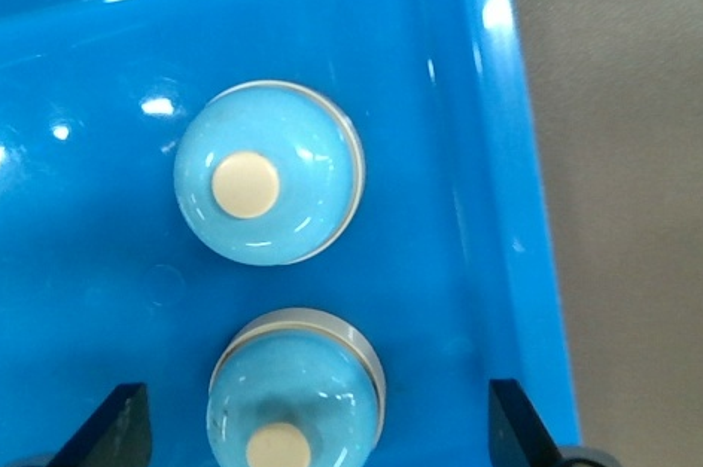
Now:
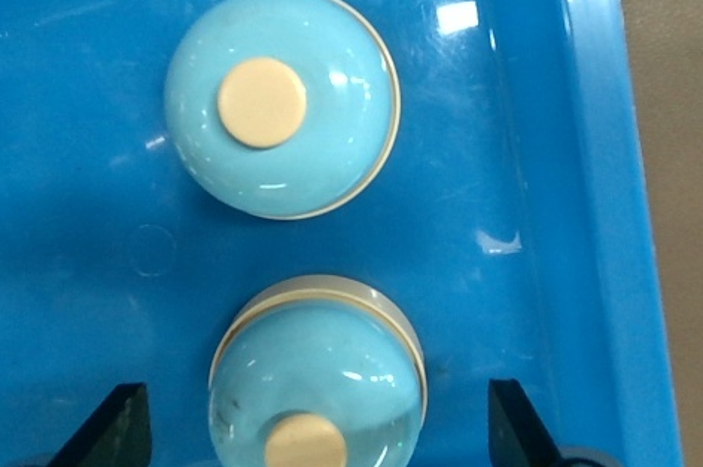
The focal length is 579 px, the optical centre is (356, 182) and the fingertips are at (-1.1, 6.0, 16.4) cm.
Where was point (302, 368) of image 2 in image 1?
[279, 385]
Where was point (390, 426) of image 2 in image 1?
[349, 432]
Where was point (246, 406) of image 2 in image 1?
[234, 415]
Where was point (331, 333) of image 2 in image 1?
[304, 358]
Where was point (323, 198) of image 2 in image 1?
[301, 250]
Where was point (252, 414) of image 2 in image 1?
[238, 421]
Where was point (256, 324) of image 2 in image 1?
[247, 348]
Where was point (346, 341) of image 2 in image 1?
[316, 365]
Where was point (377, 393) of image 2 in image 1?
[339, 406]
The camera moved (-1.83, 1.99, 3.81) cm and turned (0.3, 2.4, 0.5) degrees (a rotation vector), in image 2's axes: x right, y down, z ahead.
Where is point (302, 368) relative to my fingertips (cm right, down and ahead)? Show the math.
Same point in image 1: (279, 385)
Lens distortion: small
Corrected for the turn = (279, 385) rotated by (-0.3, -2.4, -0.5) degrees = (256, 391)
Parallax in x = 256 - 302 = -46 px
Pixels from centre = 256 - 356 = -100 px
Depth = (focal length · move right - pixels from centre · move ahead) / parallax = (579 · (-1.83) - (-100) · 3.81) / (-46) = (-1059.57 - (-381)) / (-46) = -678.57 / (-46) = 14.8 cm
Right of the camera = (x - centre x) · depth / focal length = (302 - 356) · 14.8 / 579 = -1.4 cm
Down from the camera = (y - centre y) · depth / focal length = (368 - 182) · 14.8 / 579 = 4.8 cm
Offset = (right, down, depth) - fingertips = (-1.4, 4.8, 14.8) - (-1.1, 6.0, 16.4) = (-0.3, -1.2, -1.6) cm
If I closed now, would that point be between the fingertips? maybe
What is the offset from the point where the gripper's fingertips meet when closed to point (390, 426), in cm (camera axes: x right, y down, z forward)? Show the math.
Same point in image 1: (349, 432)
Lens distortion: small
Corrected for the turn = (349, 432) rotated by (-0.3, -2.4, -0.5) degrees = (327, 436)
Parallax in x = 327 - 390 = -63 px
Pixels from centre = 327 - 356 = -29 px
Depth = (focal length · move right - pixels from centre · move ahead) / parallax = (579 · (-1.83) - (-29) · 3.81) / (-63) = (-1059.57 - (-110.49)) / (-63) = -949.08 / (-63) = 15.1 cm
Right of the camera = (x - centre x) · depth / focal length = (390 - 356) · 15.1 / 579 = 0.9 cm
Down from the camera = (y - centre y) · depth / focal length = (426 - 182) · 15.1 / 579 = 6.4 cm
Offset = (right, down, depth) - fingertips = (0.9, 6.4, 15.1) - (-1.1, 6.0, 16.4) = (2.0, 0.4, -1.3) cm
If I closed now, would that point be between the fingertips? yes
